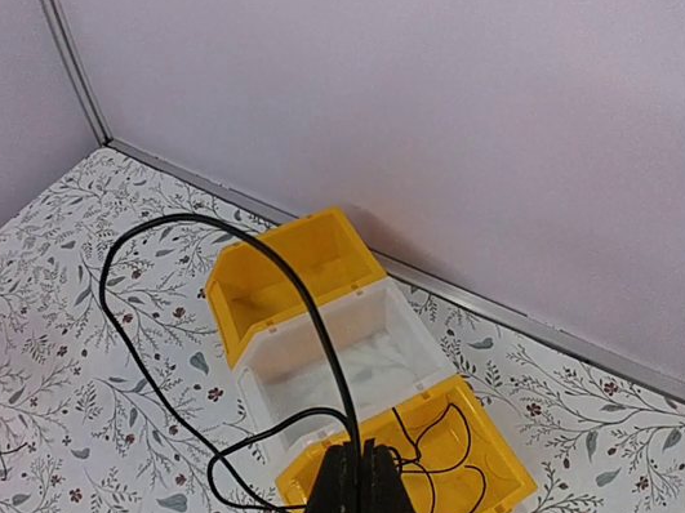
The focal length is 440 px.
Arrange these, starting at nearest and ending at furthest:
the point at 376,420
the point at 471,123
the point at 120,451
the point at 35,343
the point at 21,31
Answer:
the point at 376,420
the point at 471,123
the point at 120,451
the point at 35,343
the point at 21,31

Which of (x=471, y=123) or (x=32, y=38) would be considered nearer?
(x=471, y=123)

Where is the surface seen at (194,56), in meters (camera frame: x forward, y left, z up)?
(0.511, 0.195, 0.259)

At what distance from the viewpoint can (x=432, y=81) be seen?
35.3cm

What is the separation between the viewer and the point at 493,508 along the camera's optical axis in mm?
274

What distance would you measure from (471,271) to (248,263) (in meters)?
0.25

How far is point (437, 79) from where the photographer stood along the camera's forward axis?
13.70 inches

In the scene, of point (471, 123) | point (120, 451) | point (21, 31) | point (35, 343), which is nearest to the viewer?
point (471, 123)

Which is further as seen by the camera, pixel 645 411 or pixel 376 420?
pixel 645 411

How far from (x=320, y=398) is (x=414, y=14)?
1.202 feet

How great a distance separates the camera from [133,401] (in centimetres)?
43.9

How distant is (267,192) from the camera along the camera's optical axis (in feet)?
2.07

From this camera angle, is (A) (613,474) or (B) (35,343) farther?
(B) (35,343)

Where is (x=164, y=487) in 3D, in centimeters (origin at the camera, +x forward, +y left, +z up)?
(37.3, 17.7, -23.1)

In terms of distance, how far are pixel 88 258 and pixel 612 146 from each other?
678mm

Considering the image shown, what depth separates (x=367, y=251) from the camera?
0.45 m

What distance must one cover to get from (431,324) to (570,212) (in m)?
0.20

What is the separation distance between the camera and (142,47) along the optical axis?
563 millimetres

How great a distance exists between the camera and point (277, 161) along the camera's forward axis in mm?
565

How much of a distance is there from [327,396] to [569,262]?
0.28 m

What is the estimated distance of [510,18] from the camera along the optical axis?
27.4 cm

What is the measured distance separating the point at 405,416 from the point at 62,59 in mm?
891

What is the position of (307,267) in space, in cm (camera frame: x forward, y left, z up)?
(53.6, 4.2, -1.3)
